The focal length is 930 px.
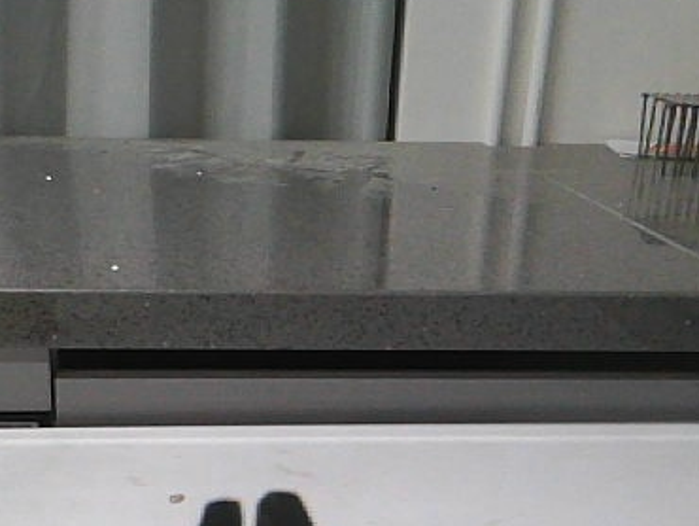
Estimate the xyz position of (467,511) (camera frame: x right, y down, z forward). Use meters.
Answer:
(0.066, 0.139, 0.526)

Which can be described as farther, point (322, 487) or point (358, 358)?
point (358, 358)

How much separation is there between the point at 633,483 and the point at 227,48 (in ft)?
2.670

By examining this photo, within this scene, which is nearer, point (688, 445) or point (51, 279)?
point (51, 279)

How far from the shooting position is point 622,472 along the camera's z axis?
1.921 ft

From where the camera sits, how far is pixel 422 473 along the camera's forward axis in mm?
564

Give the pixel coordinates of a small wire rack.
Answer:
[694,122]

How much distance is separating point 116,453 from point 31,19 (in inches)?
29.37

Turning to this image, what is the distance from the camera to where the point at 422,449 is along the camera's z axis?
59.5cm

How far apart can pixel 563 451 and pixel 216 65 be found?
2.524 feet

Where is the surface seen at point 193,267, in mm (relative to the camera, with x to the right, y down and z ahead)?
(-105, 3, 620)

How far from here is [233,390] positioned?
60.9cm

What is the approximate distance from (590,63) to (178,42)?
52.5cm

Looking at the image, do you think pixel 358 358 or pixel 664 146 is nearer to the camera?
pixel 358 358

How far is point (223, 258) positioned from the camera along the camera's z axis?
2.132 feet

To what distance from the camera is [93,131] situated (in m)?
1.177

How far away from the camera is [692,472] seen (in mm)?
592

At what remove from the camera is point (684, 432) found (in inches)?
25.58
